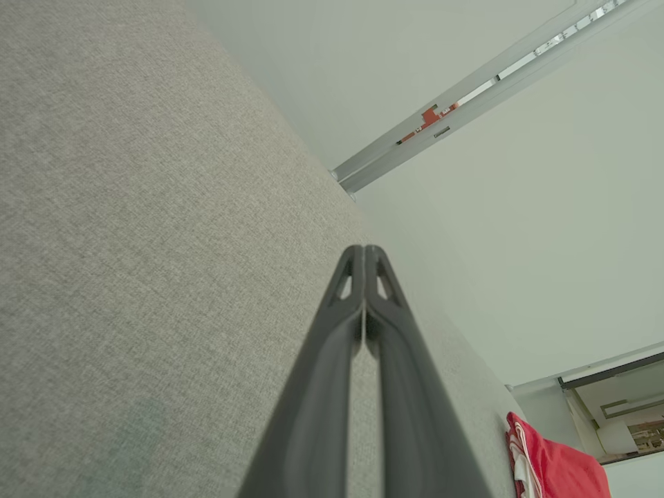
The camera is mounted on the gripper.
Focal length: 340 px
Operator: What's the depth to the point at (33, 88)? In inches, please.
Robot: approx. 6.9 inches
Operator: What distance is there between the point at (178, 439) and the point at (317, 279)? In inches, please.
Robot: approx. 6.0 inches
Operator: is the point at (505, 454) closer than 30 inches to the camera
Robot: yes
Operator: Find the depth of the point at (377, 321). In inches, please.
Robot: approx. 3.0 inches
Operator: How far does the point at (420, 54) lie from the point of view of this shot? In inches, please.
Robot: approx. 23.9 inches
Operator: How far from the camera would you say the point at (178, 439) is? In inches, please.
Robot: approx. 6.3 inches
